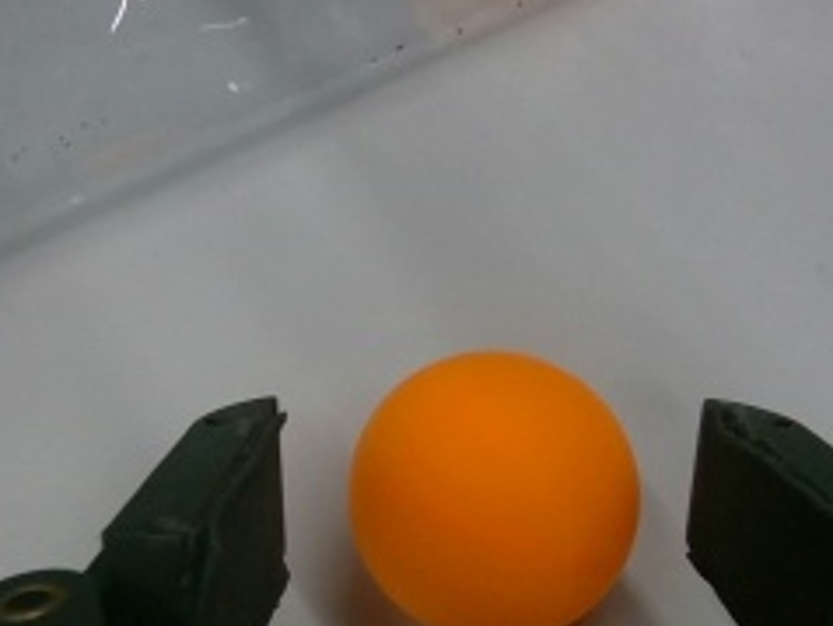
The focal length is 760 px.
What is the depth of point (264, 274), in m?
0.142
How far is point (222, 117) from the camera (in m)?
0.159
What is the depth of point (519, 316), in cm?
14.1
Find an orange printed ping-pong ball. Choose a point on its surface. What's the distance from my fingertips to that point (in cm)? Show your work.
Where the fingertips would meet: pixel (485, 452), depth ≈ 11.2 cm
Orange printed ping-pong ball: pixel (495, 470), depth ≈ 8.8 cm
Forward = object depth - fingertip depth = 8.8 - 11.2 = -2.4 cm
Right of the fingertips ≈ -0.1 cm
Down from the fingertips ≈ 0.1 cm
Straight-line distance = sqrt(forward^2 + right^2 + down^2) = sqrt((-2.4)^2 + (-0.1)^2 + 0.1^2) = 2.4 cm
